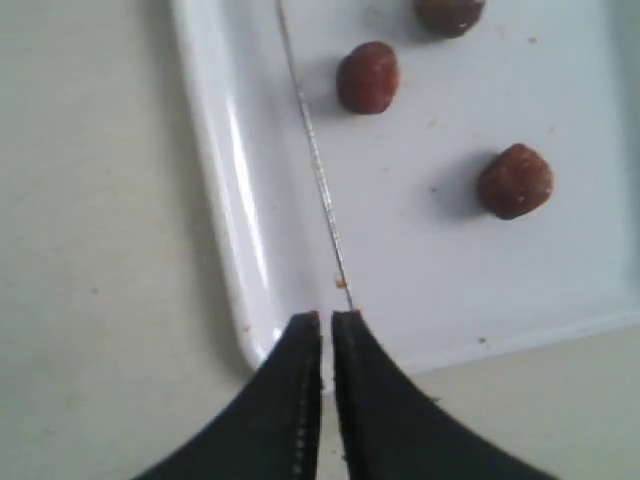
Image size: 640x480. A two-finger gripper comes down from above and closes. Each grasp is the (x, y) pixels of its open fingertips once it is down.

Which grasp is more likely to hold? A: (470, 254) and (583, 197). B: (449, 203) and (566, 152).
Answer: B

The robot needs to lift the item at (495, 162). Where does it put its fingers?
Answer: [[449, 223], [570, 144]]

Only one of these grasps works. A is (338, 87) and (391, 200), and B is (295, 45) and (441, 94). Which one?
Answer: B

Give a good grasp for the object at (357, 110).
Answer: [[317, 51], [413, 113]]

